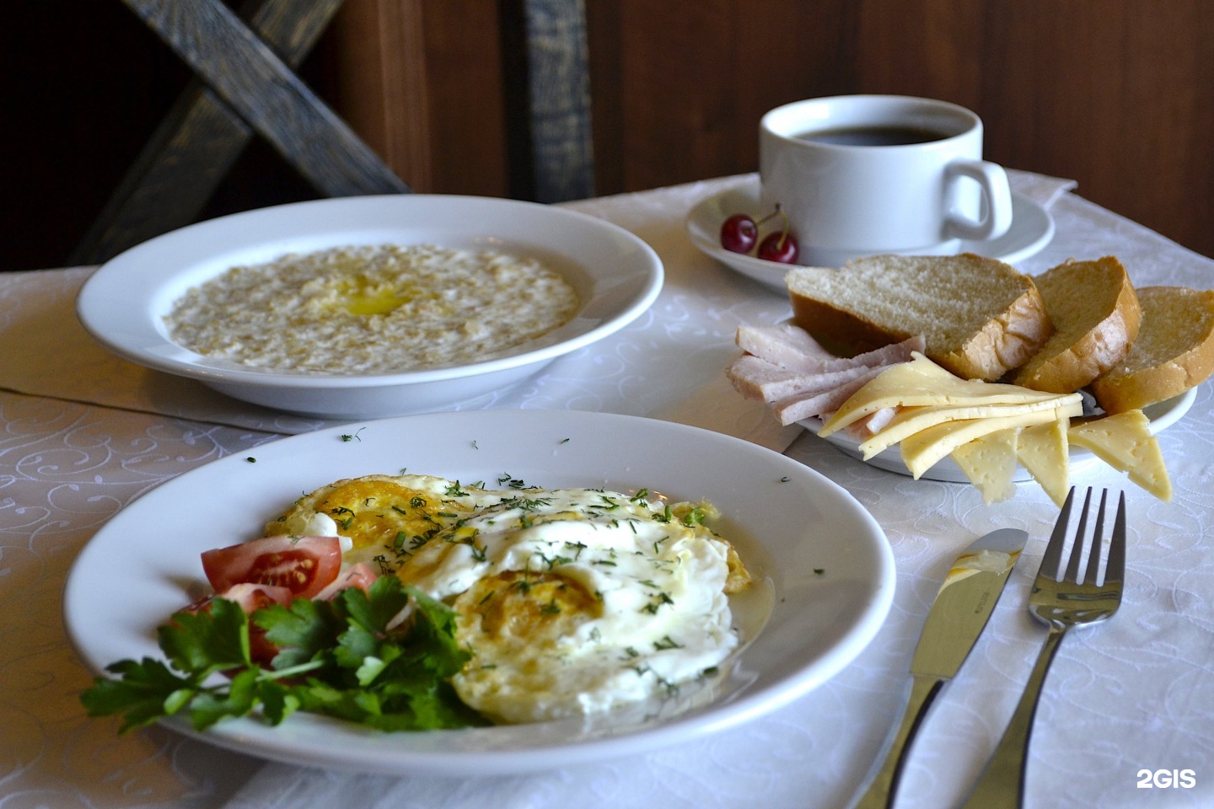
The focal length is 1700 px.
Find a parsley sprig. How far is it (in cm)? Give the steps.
Pixel: (303, 667)
Opposite edges: (80, 696), (466, 653)
Size in pixels = √((466 - 80)² + (696 - 653)²) = 388 px
Physical size ≈ 10.1 cm
Depth = focal length × physical size / size in pixels = 1700 × 10.1 / 388 = 44.3 cm
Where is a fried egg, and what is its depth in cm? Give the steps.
Pixel: (546, 584)
Opposite edges: (284, 514), (736, 638)
Size in pixels = √((736 - 284)² + (638 - 514)²) = 469 px
Physical size ≈ 12.9 cm
Depth = focal length × physical size / size in pixels = 1700 × 12.9 / 469 = 46.8 cm
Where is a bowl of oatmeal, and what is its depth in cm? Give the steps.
Pixel: (373, 301)
Opposite edges: (82, 315), (659, 281)
Size in pixels = √((659 - 82)² + (315 - 281)²) = 578 px
Physical size ≈ 23.8 cm
Depth = focal length × physical size / size in pixels = 1700 × 23.8 / 578 = 70.0 cm
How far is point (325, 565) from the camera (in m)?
0.481
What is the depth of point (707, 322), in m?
0.733
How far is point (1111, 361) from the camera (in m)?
0.609
